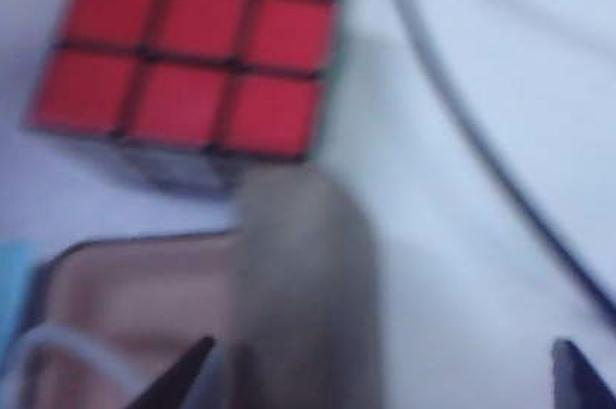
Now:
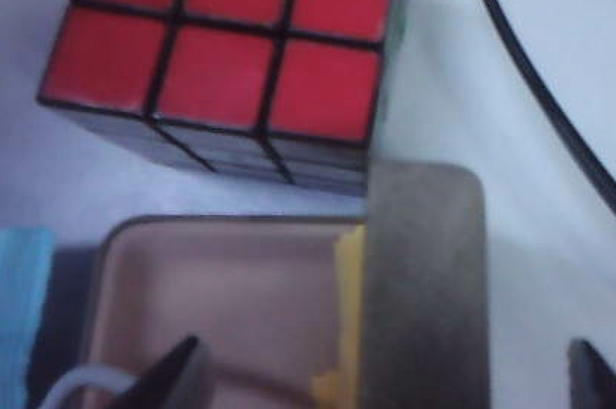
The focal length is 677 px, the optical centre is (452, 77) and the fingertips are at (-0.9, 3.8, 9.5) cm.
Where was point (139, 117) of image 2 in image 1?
[111, 139]
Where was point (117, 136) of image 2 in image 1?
[87, 158]
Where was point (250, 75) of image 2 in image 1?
[205, 102]
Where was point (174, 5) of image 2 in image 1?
[142, 44]
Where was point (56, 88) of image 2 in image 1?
[43, 115]
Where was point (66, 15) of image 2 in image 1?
[48, 54]
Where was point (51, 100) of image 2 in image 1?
[34, 126]
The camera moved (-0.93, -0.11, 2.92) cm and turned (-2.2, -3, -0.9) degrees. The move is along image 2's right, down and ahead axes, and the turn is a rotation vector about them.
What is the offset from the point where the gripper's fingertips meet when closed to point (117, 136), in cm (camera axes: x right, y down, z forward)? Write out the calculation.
In image 1: (87, 158)
Lens distortion: small, but there's too little parallax to triangulate reliably
Estimated depth ≈ 13.4 cm
Right of the camera = (x - centre x) * depth / focal length = (117 - 452) * 13.4 / 677 = -6.6 cm
Down from the camera = (y - centre y) * depth / focal length = (136 - 77) * 13.4 / 677 = 1.2 cm
From the fingertips = (right, down, depth) - fingertips = (-6.6, 1.2, 13.4) - (-0.9, 3.8, 9.5) = (-5.7, -2.6, 3.9) cm
Between the fingers? no
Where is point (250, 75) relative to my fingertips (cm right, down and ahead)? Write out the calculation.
In image 1: (205, 102)
Lens distortion: small
Corrected for the turn = (205, 102) rotated by (2.2, 3, 0.9) degrees = (244, 72)
Shift in x = 244 - 250 = -6 px, too small to triangulate
Estimated depth ≈ 11.8 cm
Right of the camera = (x - centre x) * depth / focal length = (250 - 452) * 11.8 / 677 = -3.5 cm
Down from the camera = (y - centre y) * depth / focal length = (75 - 77) * 11.8 / 677 = 0.0 cm
From the fingertips = (right, down, depth) - fingertips = (-3.5, 0.0, 11.8) - (-0.9, 3.8, 9.5) = (-2.6, -3.8, 2.3) cm
Between the fingers? no
